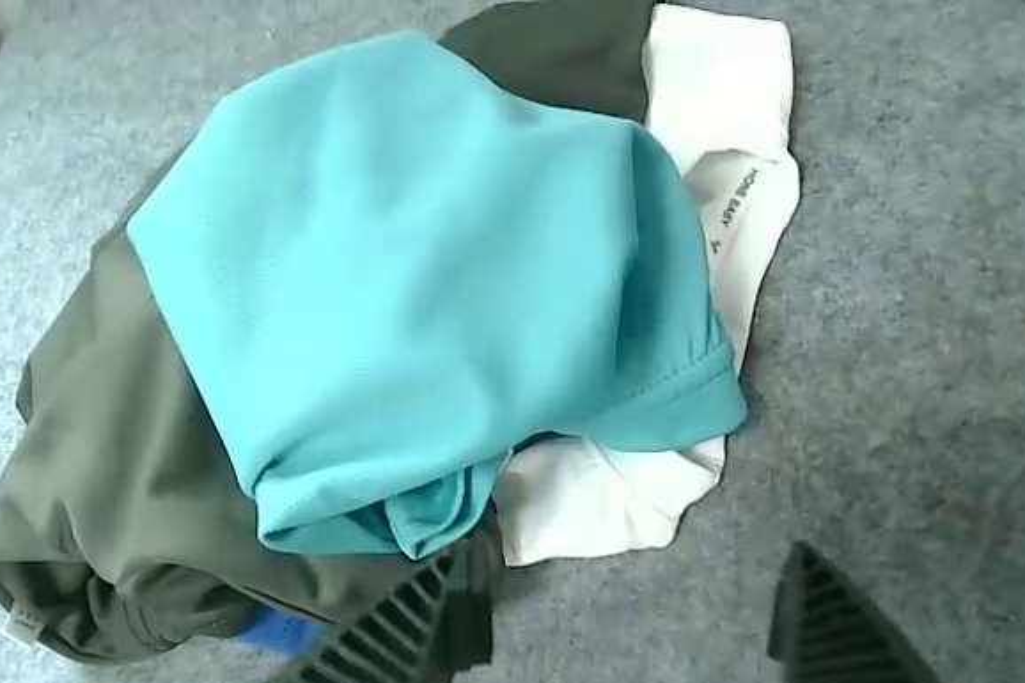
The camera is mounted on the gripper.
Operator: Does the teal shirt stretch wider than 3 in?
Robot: Yes.
